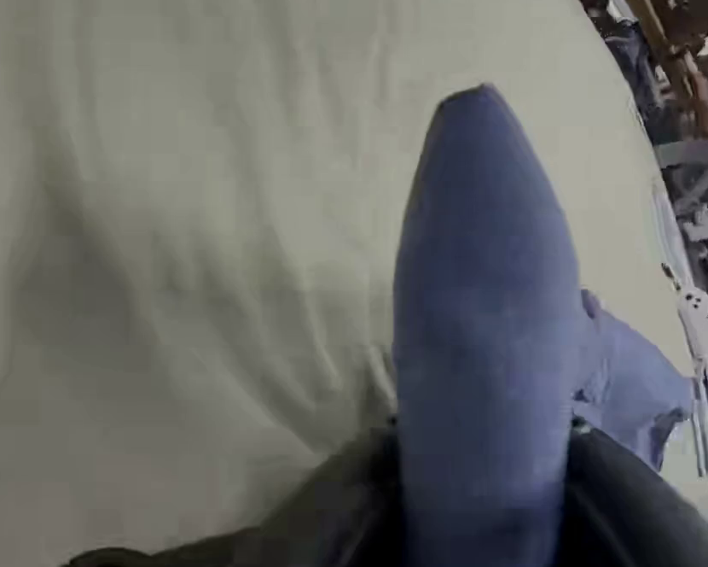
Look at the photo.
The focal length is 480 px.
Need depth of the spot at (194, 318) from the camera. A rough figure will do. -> 16 cm
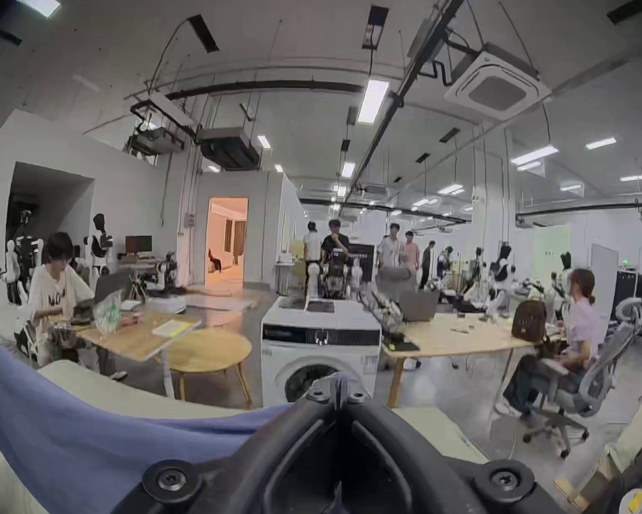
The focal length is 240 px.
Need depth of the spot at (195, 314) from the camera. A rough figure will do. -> 351 cm
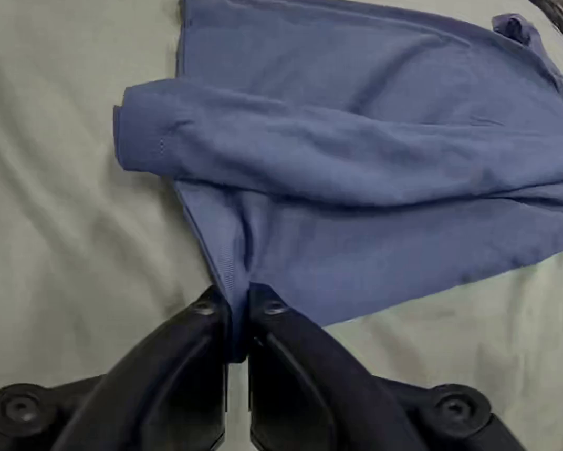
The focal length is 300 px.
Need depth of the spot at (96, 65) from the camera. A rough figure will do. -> 16 cm
